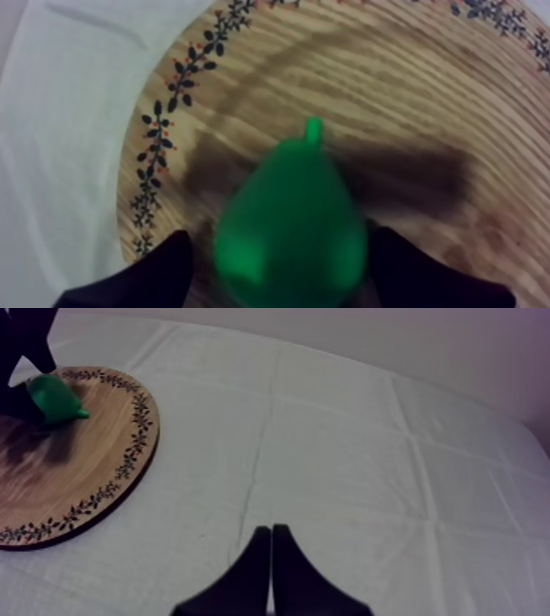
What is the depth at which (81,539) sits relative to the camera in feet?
0.807

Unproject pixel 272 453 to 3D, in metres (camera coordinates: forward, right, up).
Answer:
(0.381, -0.014, 0.011)

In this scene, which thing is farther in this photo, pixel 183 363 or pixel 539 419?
pixel 539 419

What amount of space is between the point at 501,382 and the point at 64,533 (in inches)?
32.76

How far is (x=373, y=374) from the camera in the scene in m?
0.590

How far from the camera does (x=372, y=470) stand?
0.404 meters

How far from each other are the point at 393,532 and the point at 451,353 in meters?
0.447

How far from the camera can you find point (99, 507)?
0.264m

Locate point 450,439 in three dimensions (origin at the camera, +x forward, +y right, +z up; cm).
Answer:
(50.4, 29.2, 4.2)

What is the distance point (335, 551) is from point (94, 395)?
36.7 cm

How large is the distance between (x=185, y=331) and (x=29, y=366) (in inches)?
11.82

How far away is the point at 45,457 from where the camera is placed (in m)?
0.290

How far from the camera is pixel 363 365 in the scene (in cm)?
60.6

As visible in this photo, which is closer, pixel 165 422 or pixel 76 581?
pixel 76 581

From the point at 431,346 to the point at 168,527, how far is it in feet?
1.912

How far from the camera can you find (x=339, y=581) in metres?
0.285

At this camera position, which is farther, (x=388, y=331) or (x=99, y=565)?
(x=388, y=331)

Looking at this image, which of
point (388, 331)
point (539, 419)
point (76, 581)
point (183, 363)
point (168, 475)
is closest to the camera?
point (76, 581)

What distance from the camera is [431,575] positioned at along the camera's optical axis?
306 mm

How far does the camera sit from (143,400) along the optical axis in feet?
1.261

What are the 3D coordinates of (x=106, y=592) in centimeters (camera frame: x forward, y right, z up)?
(22.1, -15.0, -10.9)

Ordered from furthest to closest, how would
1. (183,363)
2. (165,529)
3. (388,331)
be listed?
1. (388,331)
2. (183,363)
3. (165,529)

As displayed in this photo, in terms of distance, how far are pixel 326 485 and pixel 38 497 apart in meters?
0.322
